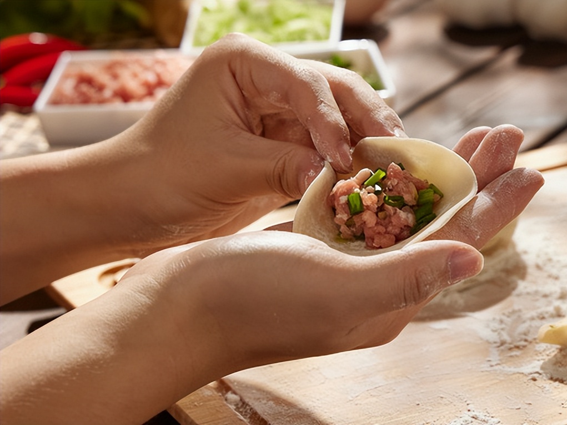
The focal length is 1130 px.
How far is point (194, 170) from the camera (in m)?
0.52
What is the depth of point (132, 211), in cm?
52.6
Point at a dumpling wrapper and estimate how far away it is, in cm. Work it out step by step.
Pixel: (381, 157)
Endpoints: (294, 218), (467, 163)
Size in the image = √((467 − 294)² + (218 − 163)²) = 182 px
Actual size ≈ 7.8 cm
Depth = focal length × actual size ÷ size in the image = 1130 × 7.8 ÷ 182 = 48.4 cm
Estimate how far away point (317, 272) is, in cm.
42.0
